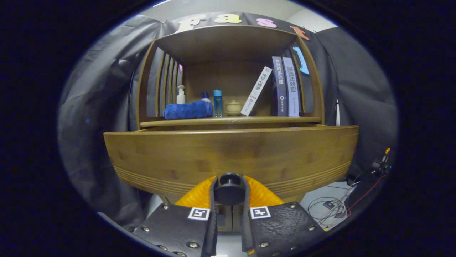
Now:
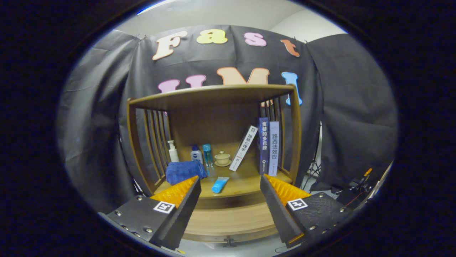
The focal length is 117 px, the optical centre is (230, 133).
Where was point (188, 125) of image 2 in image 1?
[202, 78]
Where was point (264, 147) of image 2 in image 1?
[280, 82]
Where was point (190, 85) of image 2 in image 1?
hidden
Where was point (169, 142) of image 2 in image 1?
[178, 87]
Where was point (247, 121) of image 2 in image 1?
hidden
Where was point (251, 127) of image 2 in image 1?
[265, 68]
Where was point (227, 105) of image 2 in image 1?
[242, 62]
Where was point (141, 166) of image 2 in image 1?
[141, 84]
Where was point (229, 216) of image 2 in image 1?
hidden
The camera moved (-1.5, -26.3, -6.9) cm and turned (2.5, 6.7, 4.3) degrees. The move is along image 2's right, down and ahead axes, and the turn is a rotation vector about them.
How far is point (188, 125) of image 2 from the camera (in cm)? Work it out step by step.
Match in image 1: (202, 78)
Lens distortion: too large to triangulate
Depth by eye ≈ 62.9 cm
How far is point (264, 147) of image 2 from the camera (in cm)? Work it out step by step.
Match in image 1: (280, 82)
Lens distortion: too large to triangulate
Depth by eye ≈ 44.2 cm
